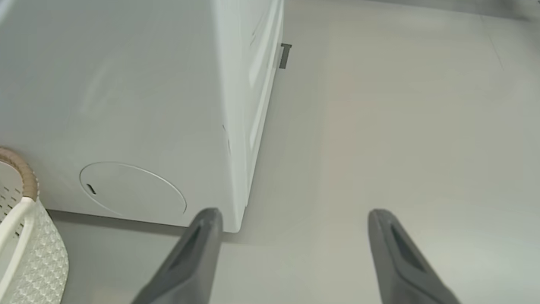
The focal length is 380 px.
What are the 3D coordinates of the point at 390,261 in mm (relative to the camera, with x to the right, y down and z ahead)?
(31, 28, 93)

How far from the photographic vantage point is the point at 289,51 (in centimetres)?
76.5

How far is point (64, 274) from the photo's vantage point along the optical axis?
0.368 m

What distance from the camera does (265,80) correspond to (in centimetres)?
55.4

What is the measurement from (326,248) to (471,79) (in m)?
0.487

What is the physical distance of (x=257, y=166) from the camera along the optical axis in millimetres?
539

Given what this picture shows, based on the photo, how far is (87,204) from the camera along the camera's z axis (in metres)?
0.404

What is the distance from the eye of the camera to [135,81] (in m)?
0.281

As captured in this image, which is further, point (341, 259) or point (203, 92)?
point (341, 259)

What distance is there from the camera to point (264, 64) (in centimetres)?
52.3

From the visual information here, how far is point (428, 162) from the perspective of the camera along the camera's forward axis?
55.6 cm

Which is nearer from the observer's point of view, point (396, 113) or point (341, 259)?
point (341, 259)

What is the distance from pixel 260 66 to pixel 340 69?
309 mm

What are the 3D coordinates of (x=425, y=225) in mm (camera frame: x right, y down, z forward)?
(203, 94, 471)

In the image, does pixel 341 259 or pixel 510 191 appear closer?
pixel 341 259

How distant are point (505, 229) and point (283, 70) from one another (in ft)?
1.482

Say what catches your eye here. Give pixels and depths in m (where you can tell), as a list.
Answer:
- round cover (133, 188): 0.375 m
- basket (15, 246)
- washing machine (137, 65): 0.271 m
- grey floor (478, 141): 0.593 m

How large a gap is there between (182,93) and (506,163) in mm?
511
